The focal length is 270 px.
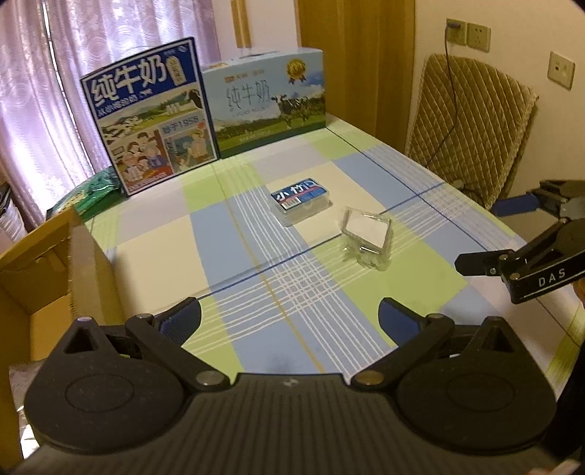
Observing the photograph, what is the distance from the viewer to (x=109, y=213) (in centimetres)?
47.9

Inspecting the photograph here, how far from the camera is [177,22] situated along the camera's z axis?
955mm

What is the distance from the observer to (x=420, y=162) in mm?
934

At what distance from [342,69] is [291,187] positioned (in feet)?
1.761

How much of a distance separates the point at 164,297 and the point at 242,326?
0.120 m

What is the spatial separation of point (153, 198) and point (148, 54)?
11.29 inches

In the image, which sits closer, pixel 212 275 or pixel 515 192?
pixel 212 275

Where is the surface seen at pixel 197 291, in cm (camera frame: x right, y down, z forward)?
(-12.2, 7.7, 33.8)

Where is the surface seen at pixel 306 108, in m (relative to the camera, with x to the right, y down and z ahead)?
(0.037, -0.290, 0.589)

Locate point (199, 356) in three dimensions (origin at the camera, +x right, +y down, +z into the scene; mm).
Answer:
(-103, 139, 273)

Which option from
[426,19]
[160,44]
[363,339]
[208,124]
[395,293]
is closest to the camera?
[363,339]

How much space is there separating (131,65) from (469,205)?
2.145 ft

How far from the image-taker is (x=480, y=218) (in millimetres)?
382

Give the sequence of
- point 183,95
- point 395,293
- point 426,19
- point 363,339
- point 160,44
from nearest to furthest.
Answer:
point 363,339 < point 395,293 < point 183,95 < point 426,19 < point 160,44

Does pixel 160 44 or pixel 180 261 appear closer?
pixel 180 261

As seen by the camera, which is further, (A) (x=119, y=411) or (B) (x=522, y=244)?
(B) (x=522, y=244)

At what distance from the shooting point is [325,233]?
394mm

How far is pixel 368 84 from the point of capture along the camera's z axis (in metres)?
0.793

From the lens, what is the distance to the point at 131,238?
1.379 ft

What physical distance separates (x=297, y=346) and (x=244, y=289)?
102 millimetres

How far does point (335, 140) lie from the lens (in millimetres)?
596

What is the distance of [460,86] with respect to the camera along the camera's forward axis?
25.77 inches

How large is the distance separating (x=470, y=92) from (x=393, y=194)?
572mm
